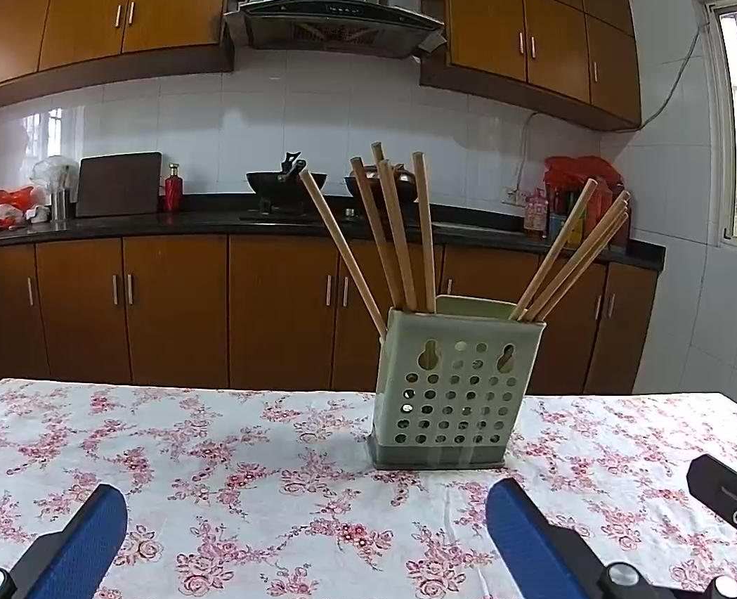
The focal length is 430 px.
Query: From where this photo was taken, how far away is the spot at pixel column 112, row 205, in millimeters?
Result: 1692 mm
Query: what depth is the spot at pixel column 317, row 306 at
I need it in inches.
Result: 58.7 in
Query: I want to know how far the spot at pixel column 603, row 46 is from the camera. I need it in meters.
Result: 1.669 m
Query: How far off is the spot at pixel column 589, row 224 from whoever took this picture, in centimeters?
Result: 188.4 cm
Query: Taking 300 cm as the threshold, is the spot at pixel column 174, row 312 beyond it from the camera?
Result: No
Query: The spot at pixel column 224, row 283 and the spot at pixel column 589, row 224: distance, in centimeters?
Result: 165.8 cm
